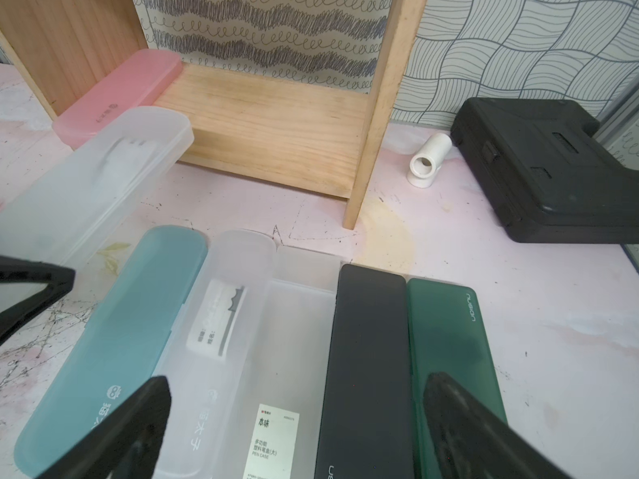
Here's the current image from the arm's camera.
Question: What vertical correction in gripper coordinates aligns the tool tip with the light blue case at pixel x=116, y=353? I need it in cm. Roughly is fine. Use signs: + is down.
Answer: 11

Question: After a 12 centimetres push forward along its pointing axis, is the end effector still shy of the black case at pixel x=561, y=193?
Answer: yes

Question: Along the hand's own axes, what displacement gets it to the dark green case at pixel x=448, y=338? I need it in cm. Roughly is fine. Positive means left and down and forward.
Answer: (-14, 11, 12)

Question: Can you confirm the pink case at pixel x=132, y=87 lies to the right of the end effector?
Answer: no

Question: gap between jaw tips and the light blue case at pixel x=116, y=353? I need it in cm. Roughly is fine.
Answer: 22

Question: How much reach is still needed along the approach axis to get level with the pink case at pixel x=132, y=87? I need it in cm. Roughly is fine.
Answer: 35

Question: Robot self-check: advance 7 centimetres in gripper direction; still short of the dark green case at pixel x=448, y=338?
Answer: yes

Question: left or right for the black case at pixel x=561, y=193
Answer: right

